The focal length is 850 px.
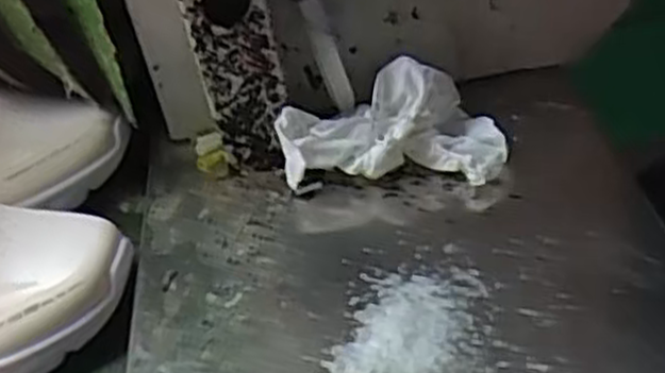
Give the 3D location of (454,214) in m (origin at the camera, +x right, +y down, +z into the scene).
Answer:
(0.058, 0.013, 0.405)

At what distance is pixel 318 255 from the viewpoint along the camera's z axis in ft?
1.31

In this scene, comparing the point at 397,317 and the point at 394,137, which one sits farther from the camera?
the point at 394,137

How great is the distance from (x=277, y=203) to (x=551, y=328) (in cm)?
15.5

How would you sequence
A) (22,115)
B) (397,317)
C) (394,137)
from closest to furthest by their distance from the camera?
(397,317) < (394,137) < (22,115)

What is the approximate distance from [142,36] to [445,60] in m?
0.17

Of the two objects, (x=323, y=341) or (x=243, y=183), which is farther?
(x=243, y=183)

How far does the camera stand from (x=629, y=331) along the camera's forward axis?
1.088 ft

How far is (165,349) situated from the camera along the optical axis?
1.204 feet

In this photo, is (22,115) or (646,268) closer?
(646,268)

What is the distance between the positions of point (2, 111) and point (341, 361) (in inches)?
10.17

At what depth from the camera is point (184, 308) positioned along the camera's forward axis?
0.38 m

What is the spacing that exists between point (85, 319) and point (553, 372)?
0.21m

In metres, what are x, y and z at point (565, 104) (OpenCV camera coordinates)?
(0.127, -0.045, 0.457)

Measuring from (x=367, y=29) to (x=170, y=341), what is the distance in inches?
7.69

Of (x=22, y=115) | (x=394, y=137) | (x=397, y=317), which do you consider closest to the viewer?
(x=397, y=317)

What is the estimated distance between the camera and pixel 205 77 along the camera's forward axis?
0.42 metres

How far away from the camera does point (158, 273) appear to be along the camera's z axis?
40.5cm

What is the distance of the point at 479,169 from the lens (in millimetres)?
405

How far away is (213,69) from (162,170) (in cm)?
8.3

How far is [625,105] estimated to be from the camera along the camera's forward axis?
1439 mm

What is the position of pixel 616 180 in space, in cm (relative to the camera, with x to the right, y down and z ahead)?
(13.9, -0.3, 41.1)

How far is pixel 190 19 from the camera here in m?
0.40
